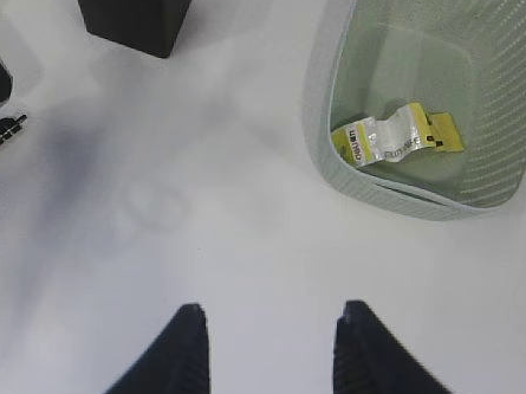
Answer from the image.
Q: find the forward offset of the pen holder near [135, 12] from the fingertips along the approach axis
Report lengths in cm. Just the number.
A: 36.9
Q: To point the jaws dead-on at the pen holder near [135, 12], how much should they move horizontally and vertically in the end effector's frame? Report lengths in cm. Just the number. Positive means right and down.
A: (-9.6, -1.8)
